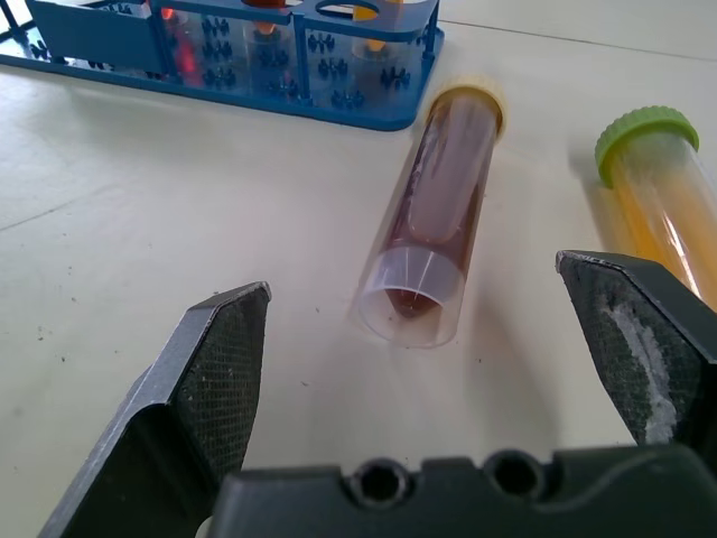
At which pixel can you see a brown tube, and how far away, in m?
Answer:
(443,191), 0.142m
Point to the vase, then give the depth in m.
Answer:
not in view
